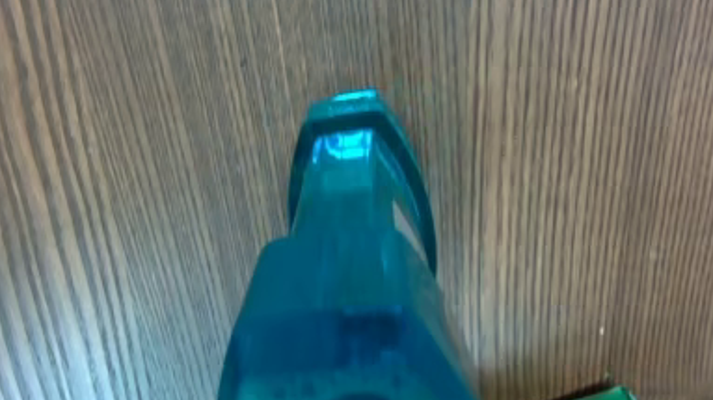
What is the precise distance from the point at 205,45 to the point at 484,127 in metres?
0.09

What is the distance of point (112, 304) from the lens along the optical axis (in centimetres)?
21.4

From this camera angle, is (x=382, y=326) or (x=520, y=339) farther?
(x=520, y=339)

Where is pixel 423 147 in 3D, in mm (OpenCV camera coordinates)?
(20, -16, 192)

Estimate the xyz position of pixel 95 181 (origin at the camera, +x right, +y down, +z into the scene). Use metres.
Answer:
(-0.088, -0.006, 0.197)

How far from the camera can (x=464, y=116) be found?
18.8 cm

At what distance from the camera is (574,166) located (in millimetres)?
193

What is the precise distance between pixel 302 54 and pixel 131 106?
0.187 ft

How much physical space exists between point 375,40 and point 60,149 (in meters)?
0.11

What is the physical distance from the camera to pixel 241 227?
0.20 meters

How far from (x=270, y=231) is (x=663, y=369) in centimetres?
14.8

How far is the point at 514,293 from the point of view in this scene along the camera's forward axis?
8.25 inches

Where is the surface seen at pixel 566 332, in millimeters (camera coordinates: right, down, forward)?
(73, 46, 215)

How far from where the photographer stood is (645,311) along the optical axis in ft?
0.69

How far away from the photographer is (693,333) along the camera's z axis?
21.4 cm

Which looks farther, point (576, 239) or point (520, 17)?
point (576, 239)

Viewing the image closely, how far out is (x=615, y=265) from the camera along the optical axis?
0.673 ft

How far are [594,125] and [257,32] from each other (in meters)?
0.10

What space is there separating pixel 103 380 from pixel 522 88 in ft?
0.61

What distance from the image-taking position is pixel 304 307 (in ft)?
0.23

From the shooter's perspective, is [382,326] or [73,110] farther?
[73,110]

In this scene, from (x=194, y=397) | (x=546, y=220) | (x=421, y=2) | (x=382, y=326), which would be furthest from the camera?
(x=194, y=397)

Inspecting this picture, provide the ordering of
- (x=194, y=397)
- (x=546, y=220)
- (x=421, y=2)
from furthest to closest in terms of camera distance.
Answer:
(x=194, y=397) → (x=546, y=220) → (x=421, y=2)
